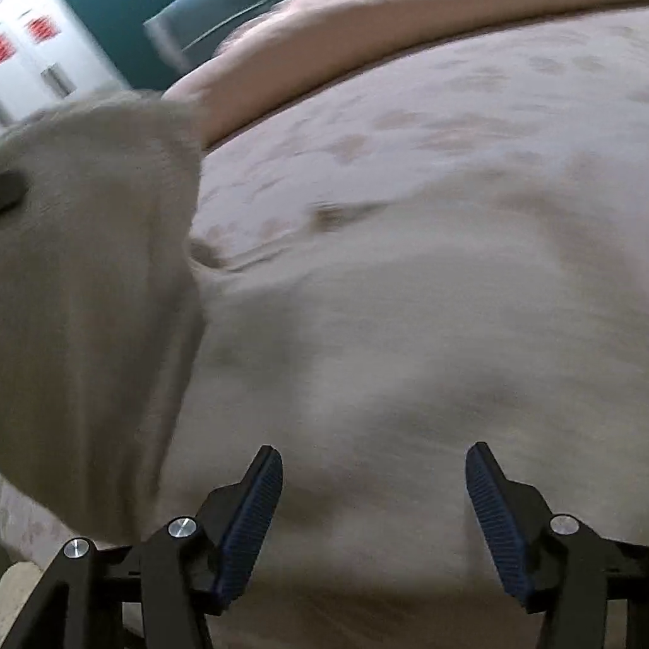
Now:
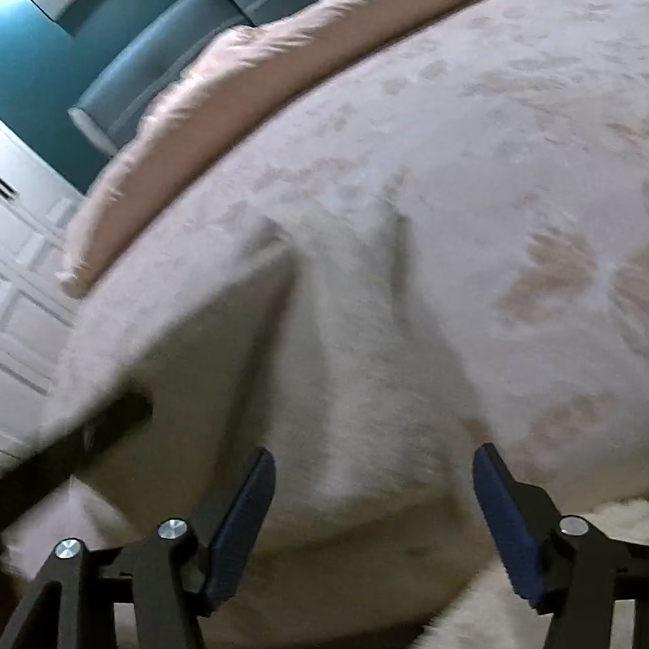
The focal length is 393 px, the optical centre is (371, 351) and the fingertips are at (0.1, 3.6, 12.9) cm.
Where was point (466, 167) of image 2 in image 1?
out of view
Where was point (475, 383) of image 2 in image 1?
out of view
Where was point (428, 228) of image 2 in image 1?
[642, 224]
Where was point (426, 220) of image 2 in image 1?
[637, 214]
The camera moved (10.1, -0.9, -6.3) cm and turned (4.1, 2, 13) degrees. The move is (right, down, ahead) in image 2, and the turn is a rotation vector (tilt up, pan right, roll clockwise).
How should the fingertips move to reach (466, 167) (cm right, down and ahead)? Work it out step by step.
Same point in image 1: out of view, so can't triangulate
Estimated depth ≈ 29.0 cm
Right of the camera ≈ 7.8 cm
Down from the camera ≈ -15.1 cm
From the fingertips = (right, down, depth) - fingertips = (7.8, -15.1, 29.0) - (0.1, 3.6, 12.9) = (7.7, -18.7, 16.1) cm
Would the fingertips close on that exact spot? no
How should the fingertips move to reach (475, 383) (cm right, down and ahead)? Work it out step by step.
Same point in image 1: out of view, so can't triangulate
Estimated depth ≈ 19.5 cm
Right of the camera = (x - centre x) × depth / focal length = (475 - 371) × 19.5 / 393 = 5.2 cm
Down from the camera = (y - centre y) × depth / focal length = (383 - 351) × 19.5 / 393 = 1.6 cm
From the fingertips = (right, down, depth) - fingertips = (5.2, 1.6, 19.5) - (0.1, 3.6, 12.9) = (5.1, -2.0, 6.6) cm
Would the fingertips close on that exact spot? no
